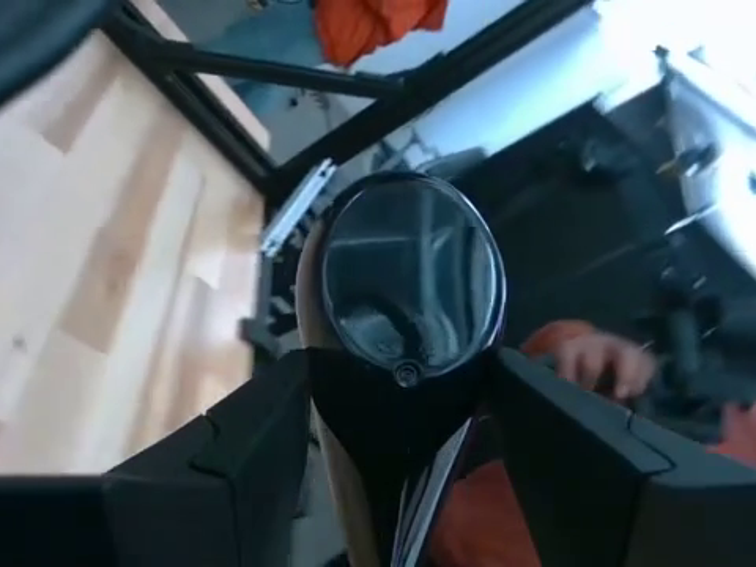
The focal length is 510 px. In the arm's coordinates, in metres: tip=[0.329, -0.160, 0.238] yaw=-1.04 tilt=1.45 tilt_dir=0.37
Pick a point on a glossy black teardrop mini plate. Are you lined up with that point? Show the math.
Glossy black teardrop mini plate: pixel (408, 284)
Spot straight below the gripper: (403, 377)
Offset right in the picture ≈ -0.014 m
Offset up in the picture ≈ 0.008 m
Picture right, in the arm's axes = (cos(yaw), sin(yaw)) = (cos(-1.04), sin(-1.04)) = (0.506, -0.862)
Picture up, in the arm's axes = (-sin(yaw), cos(yaw)) = (0.862, 0.506)
Move = offset right · picture right + offset up · picture up = -0.014 · (0.506, -0.862) + 0.008 · (0.862, 0.506) = (0.000, 0.016) m
Goal = tip + move = (0.329, -0.160) + (0.000, 0.016) = (0.329, -0.144) m
Length of the move = √(0.000² + 0.016²) = 0.016 m
Lined up (within 0.02 m)? 0.016 < 0.02, so yes
